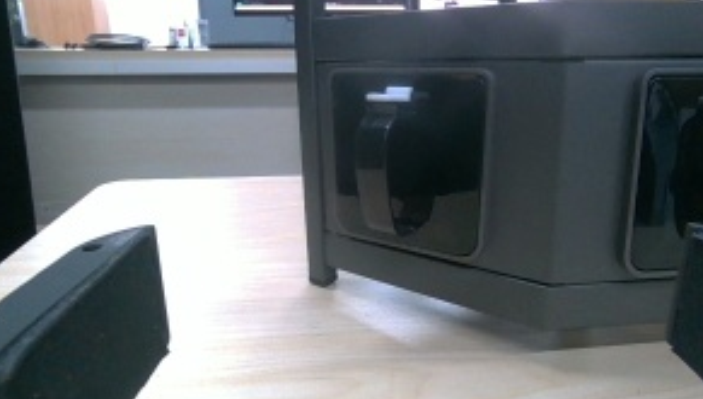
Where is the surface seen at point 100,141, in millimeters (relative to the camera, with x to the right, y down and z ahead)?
(-730, -168, 1547)

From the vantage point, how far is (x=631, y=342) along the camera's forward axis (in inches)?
8.39

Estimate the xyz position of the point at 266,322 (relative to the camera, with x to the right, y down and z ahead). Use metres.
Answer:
(-0.037, 0.054, 0.231)

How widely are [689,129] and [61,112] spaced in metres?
1.641

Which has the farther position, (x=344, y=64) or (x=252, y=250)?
(x=252, y=250)

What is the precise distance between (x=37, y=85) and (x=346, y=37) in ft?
5.081

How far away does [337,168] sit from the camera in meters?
0.240

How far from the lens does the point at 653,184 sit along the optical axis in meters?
0.184

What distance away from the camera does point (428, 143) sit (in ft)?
0.666

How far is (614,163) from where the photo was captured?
18.2cm

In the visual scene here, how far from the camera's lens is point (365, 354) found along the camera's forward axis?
0.206 m

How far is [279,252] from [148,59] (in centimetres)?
135.8

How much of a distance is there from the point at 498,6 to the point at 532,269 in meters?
0.095

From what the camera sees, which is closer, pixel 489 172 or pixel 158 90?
pixel 489 172

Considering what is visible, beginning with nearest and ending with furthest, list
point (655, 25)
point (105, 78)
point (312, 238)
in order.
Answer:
point (655, 25) → point (312, 238) → point (105, 78)

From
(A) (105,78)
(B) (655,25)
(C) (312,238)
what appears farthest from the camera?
(A) (105,78)

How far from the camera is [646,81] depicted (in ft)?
0.575

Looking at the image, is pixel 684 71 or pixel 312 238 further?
pixel 312 238

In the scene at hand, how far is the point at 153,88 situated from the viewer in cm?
153.3

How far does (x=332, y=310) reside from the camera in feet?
0.797

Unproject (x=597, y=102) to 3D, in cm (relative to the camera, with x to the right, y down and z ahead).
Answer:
(8.4, -3.3, 17.6)

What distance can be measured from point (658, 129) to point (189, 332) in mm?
198

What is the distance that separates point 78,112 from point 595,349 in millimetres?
1603
